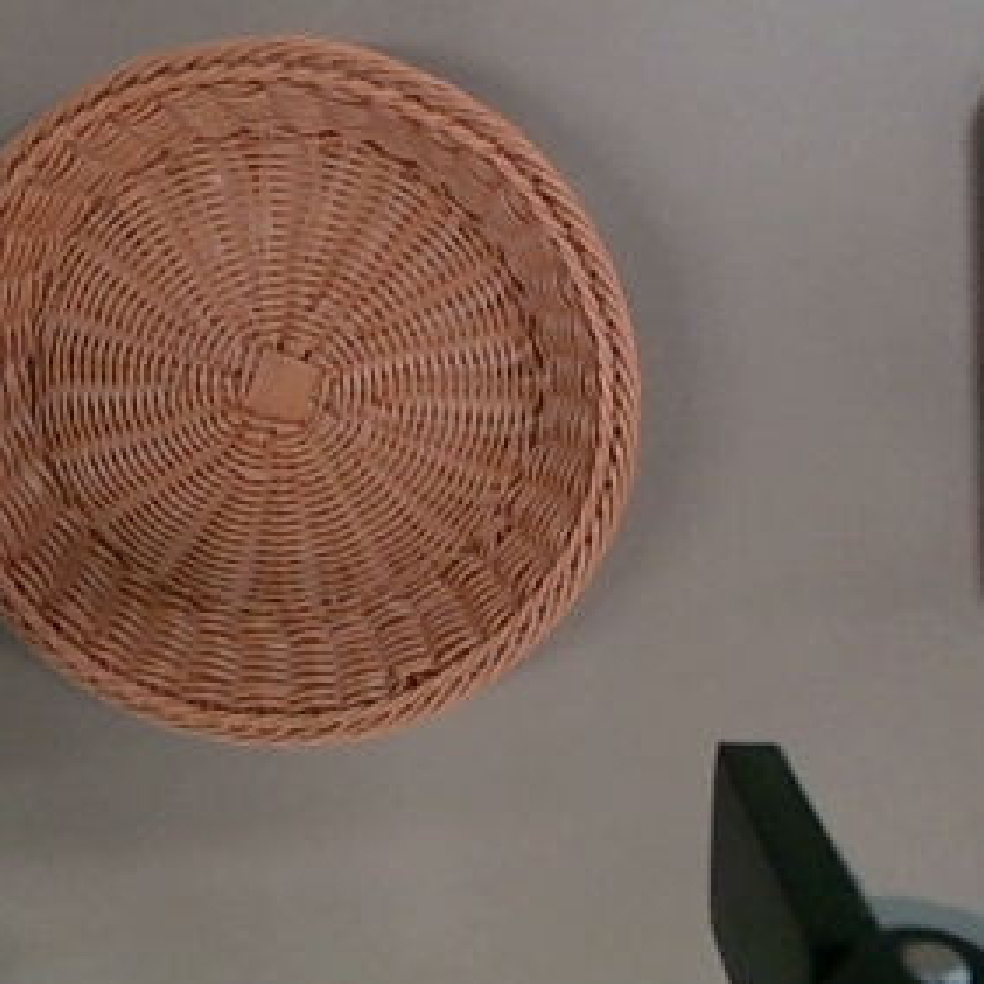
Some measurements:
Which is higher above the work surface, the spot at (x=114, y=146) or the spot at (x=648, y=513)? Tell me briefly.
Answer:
The one that's higher is the spot at (x=114, y=146).
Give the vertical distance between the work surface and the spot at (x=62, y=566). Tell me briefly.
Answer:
Measured up from the work surface, the spot at (x=62, y=566) is at 1.2 inches.
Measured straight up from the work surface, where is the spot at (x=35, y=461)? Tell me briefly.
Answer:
Measured up from the work surface, the spot at (x=35, y=461) is at 0.8 inches.
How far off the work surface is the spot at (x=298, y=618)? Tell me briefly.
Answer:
The spot at (x=298, y=618) is 0.7 inches above the work surface.
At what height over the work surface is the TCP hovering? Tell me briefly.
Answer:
To bring its tips level with the work surface, the hand must descend 17.0 inches.
